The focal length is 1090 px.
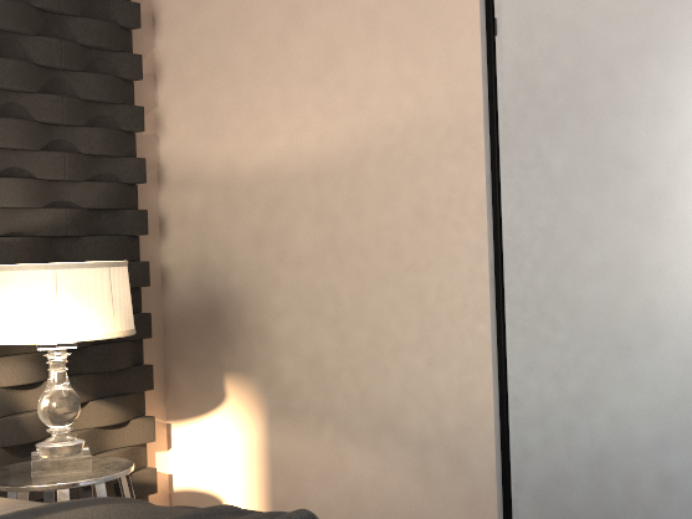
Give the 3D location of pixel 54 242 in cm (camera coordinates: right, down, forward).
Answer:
(-102, -6, 398)

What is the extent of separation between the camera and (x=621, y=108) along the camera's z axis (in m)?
3.44

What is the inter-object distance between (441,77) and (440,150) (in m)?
0.25

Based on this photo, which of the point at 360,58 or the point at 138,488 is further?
the point at 138,488

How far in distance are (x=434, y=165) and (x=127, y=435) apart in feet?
5.13

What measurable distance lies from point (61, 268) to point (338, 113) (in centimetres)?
123

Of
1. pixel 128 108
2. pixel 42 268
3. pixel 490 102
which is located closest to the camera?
pixel 42 268

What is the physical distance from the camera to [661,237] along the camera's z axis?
3.38 metres

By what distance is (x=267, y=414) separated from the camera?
422 centimetres

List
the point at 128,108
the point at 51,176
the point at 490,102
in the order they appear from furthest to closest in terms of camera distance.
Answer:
the point at 128,108, the point at 51,176, the point at 490,102

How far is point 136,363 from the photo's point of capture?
4.29 meters

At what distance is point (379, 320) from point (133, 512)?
1.86 metres

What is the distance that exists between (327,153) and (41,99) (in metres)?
1.00

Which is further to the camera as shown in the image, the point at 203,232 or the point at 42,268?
the point at 203,232

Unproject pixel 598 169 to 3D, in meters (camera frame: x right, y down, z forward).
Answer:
(0.82, -0.29, 3.49)

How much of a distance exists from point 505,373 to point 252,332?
3.47 feet

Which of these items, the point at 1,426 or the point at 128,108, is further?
the point at 128,108

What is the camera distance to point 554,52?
140 inches

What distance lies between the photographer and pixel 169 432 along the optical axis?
14.8 ft

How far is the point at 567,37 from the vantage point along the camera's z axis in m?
3.54

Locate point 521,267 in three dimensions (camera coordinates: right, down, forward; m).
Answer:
(0.59, 0.03, 3.66)

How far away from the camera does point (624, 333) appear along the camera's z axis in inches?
136

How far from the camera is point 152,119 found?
4478mm
